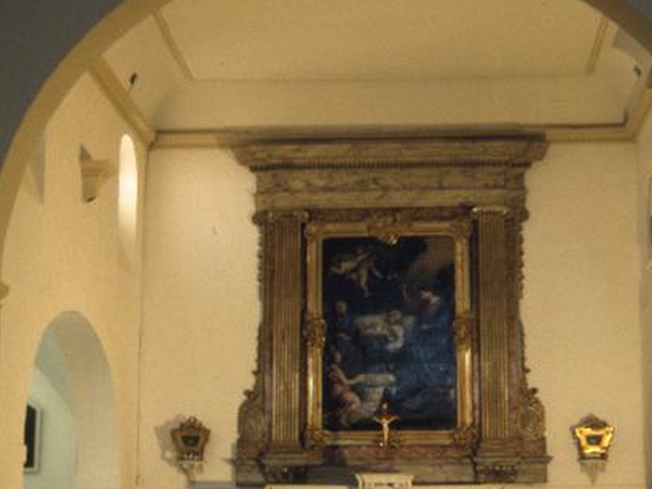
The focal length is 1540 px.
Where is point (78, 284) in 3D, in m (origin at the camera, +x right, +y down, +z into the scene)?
(-2.62, 0.42, 16.43)

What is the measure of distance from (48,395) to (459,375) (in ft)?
17.4

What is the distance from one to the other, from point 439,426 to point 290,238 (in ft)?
9.91

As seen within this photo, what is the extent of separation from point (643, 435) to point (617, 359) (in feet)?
3.31

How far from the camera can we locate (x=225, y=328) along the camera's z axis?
1957 centimetres

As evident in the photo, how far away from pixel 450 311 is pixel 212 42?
4465 millimetres

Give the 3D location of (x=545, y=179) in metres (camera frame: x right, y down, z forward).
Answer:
(2.81, -0.83, 19.69)

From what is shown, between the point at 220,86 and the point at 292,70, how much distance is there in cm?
100

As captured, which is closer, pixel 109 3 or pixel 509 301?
pixel 109 3

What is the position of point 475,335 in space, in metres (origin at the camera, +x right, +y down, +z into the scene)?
(1.88, 1.14, 19.30)

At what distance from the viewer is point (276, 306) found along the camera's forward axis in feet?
63.8

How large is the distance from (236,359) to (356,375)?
153 centimetres

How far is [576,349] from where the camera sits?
19.3 metres

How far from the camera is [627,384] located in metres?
19.2

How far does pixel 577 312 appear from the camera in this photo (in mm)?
19417

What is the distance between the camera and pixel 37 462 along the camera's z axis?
64.3ft

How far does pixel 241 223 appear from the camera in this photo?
19812 mm

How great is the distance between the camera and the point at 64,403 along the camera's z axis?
20.0 metres

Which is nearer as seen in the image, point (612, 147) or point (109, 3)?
point (109, 3)

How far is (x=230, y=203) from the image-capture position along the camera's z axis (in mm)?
19872

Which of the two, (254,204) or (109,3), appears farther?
(254,204)
